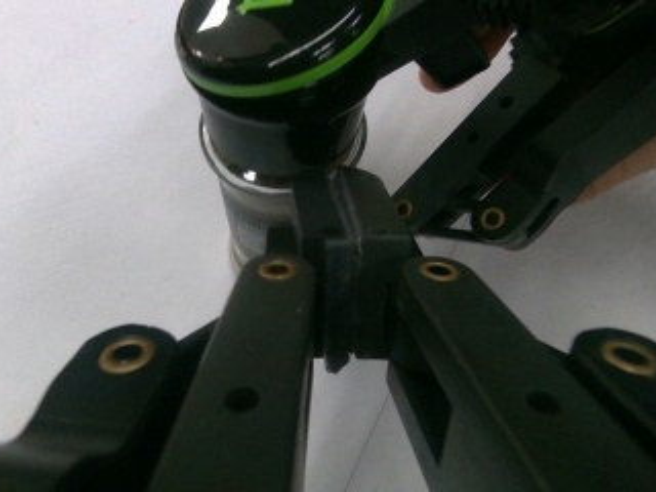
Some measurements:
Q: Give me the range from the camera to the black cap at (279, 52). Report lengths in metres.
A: 0.078 m
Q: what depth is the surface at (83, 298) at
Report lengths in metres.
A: 0.166 m
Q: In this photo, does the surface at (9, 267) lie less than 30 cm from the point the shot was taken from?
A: Yes
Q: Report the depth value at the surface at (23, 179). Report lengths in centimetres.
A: 18.6 cm
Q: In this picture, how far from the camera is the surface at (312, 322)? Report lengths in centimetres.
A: 6.8 cm
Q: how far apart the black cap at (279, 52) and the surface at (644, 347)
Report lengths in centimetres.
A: 7.3 cm
